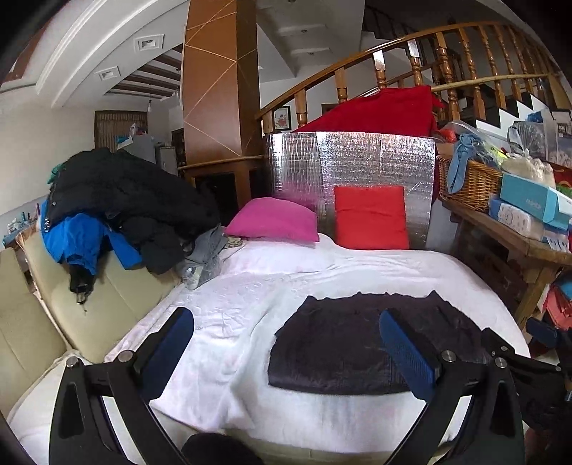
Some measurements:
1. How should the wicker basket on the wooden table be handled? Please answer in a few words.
Lift it gently, keeping it upright.
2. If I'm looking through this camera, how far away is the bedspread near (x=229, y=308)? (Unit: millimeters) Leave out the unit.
655
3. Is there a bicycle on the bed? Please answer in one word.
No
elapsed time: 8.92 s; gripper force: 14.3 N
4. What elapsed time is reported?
The reported elapsed time is 8.92 s.
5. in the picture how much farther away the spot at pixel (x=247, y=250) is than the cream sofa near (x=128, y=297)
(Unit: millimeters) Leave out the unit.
355
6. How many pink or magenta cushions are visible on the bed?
There is one pink or magenta cushion on the bed.
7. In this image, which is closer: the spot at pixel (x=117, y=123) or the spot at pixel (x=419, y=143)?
spot at pixel (x=419, y=143)
